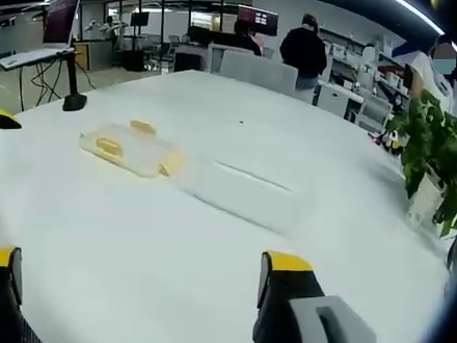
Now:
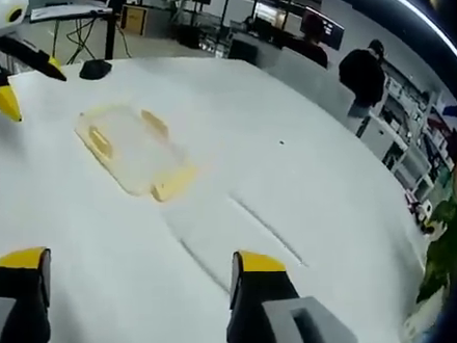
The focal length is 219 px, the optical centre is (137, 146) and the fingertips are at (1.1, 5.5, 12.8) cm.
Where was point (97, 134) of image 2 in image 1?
[106, 142]
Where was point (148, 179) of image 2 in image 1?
[155, 164]
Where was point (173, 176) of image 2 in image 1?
[170, 158]
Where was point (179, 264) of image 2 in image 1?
[200, 209]
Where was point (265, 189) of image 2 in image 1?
[242, 154]
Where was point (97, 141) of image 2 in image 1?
[107, 148]
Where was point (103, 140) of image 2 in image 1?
[113, 145]
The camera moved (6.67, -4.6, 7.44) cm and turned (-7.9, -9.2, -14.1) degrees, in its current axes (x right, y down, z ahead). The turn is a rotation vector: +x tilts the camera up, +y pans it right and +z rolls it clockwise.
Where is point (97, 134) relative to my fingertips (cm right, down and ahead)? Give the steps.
Same point in image 1: (106, 142)
Lens distortion: small
With the camera's turn undone = (106, 142) rotated by (7.9, 9.2, 14.1) degrees = (147, 109)
Shift in x = 147 - 97 = 50 px
Pixels from centre = 147 - 137 = 10 px
Depth = (focal length × move right - pixels from centre × move ahead) / shift = (219 × 6.67 - 10 × 7.44) / 50 = (1460.73 - 74.4) / 50 = 1386.33 / 50 = 27.7 cm
Right of the camera = (x - centre x) × depth / focal length = (97 - 137) × 27.7 / 219 = -5.1 cm
Down from the camera = (y - centre y) × depth / focal length = (134 - 146) × 27.7 / 219 = -1.5 cm
Offset = (right, down, depth) - fingertips = (-5.1, -1.5, 27.7) - (1.1, 5.5, 12.8) = (-6.2, -7.0, 14.9) cm
Between the fingers? no
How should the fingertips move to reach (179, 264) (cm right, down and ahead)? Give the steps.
Same point in image 1: (200, 209)
Lens distortion: too large to triangulate
Estimated depth ≈ 19.0 cm
Right of the camera ≈ 4.1 cm
Down from the camera ≈ 11.6 cm
Offset = (right, down, depth) - fingertips = (4.1, 11.6, 19.0) - (1.1, 5.5, 12.8) = (3.0, 6.1, 6.2) cm
Between the fingers? no
